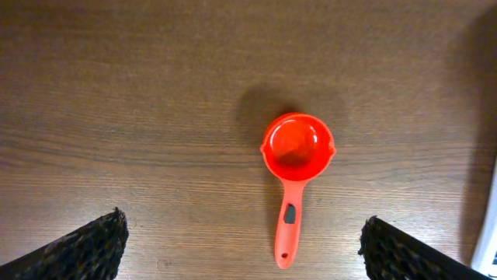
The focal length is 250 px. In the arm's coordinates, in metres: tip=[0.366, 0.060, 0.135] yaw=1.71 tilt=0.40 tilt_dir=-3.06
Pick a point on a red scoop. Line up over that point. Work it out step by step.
Red scoop: pixel (297, 148)
Where the gripper would land: (243, 167)
Gap right in the image: about 0.050 m
Gap up in the image: about 0.019 m
Image right, in the arm's axes = (cos(yaw), sin(yaw)) = (cos(1.71), sin(1.71)) = (-0.139, 0.990)
Image up, in the arm's axes = (-sin(yaw), cos(yaw)) = (-0.990, -0.139)
Move = gap right * image right + gap up * image up = 0.050 * (-0.139, 0.990) + 0.019 * (-0.990, -0.139) = (-0.026, 0.047) m
Target = tip + move = (0.366, 0.060) + (-0.026, 0.047) = (0.340, 0.107) m
Distance to move = sqrt((-0.026)^2 + 0.047^2) = 0.054 m
Already lined up (within 0.02 m)? 0.054 >= 0.02, so no
